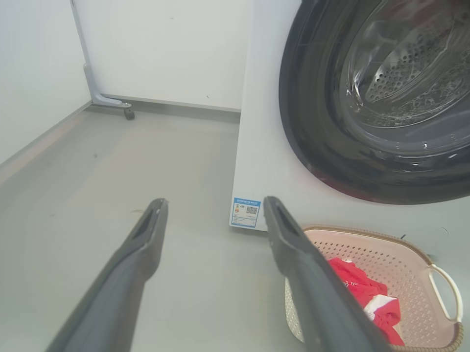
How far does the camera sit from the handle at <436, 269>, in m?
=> 0.463 meters or so.
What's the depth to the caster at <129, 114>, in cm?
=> Around 125.4 centimeters.
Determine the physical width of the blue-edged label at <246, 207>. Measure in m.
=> 0.070 meters or so.
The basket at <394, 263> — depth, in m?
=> The basket at <394, 263> sits about 0.550 meters away.
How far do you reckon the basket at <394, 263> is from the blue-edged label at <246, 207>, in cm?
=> About 37.1 centimeters.
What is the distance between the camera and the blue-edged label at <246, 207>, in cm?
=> That's 63.2 centimeters.
